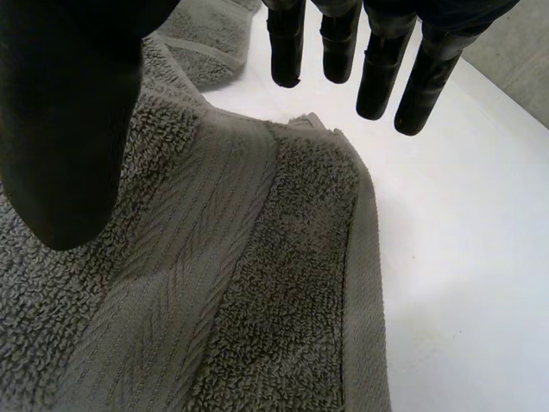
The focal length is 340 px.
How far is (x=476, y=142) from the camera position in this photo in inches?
17.88

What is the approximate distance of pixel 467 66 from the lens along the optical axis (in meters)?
0.62

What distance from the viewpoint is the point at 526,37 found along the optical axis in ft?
1.88

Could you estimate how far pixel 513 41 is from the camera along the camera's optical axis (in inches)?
23.16

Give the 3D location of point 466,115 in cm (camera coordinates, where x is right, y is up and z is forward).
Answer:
(28.2, 13.3, 49.6)

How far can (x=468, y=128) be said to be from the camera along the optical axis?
0.47 m

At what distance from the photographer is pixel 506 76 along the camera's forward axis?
0.60 metres

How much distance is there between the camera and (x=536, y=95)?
0.57m

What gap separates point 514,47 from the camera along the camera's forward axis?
58.8cm

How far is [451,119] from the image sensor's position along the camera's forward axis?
47.5cm

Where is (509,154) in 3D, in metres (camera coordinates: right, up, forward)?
(0.323, 0.071, 0.465)
